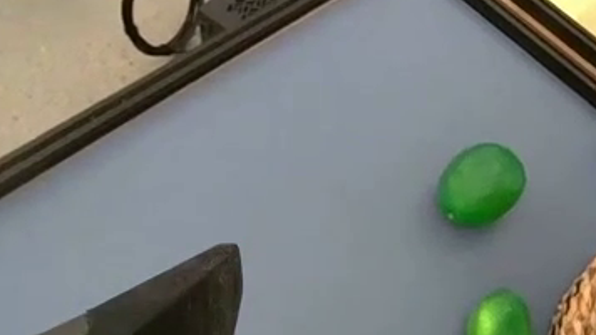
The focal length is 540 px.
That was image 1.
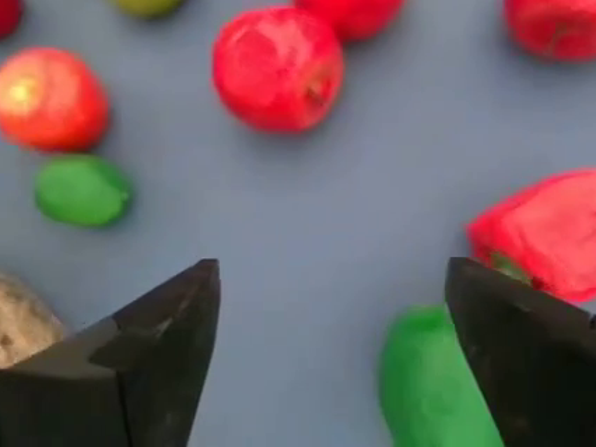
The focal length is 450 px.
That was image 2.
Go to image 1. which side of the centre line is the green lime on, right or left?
right
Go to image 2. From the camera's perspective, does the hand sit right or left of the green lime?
right
